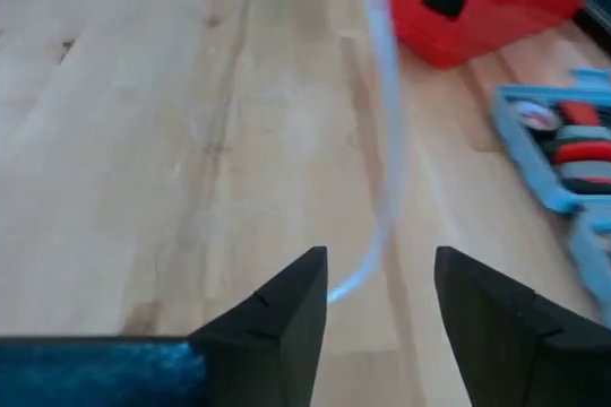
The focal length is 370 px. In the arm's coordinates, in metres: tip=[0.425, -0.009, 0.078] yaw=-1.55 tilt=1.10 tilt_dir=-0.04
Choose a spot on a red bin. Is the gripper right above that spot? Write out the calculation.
Red bin: at (449, 29)
Spot straight below the gripper: (351, 359)
Offset right in the picture ~ 0.075 m
Offset up in the picture ~ 0.245 m
Picture right, in the arm's axes = (cos(yaw), sin(yaw)) = (cos(-1.55), sin(-1.55)) = (0.021, -1.000)
Picture up, in the arm's axes = (-sin(yaw), cos(yaw)) = (1.000, 0.021)
Move = offset right * picture right + offset up * picture up = 0.075 * (0.021, -1.000) + 0.245 * (1.000, 0.021) = (0.247, -0.070) m
New position = tip + move = (0.425, -0.009) + (0.247, -0.070) = (0.672, -0.079) m
Length of the move = sqrt(0.247**2 + (-0.070)**2) = 0.257 m
Lined up (within 0.02 m)? 0.257 >= 0.02, so no
